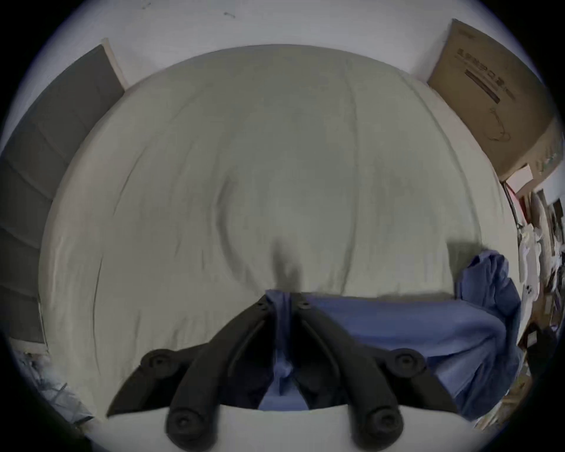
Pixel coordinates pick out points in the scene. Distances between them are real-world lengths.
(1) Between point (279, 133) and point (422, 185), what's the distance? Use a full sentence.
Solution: Point (279, 133) and point (422, 185) sit about 17.9 centimeters from each other.
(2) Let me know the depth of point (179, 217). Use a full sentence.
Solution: The depth of point (179, 217) is 13.6 centimeters.
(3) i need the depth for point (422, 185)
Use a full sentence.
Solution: Looking through the camera, point (422, 185) is about 15.0 centimeters away.
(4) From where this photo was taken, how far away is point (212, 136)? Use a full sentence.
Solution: Point (212, 136) has a depth from the camera of 17.1 centimeters.
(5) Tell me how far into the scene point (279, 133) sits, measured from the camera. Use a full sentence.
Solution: Seen from the camera, point (279, 133) lies at a depth of 17.0 centimeters.
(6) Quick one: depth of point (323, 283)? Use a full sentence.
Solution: The distance from the camera to point (323, 283) is 11.8 centimeters.
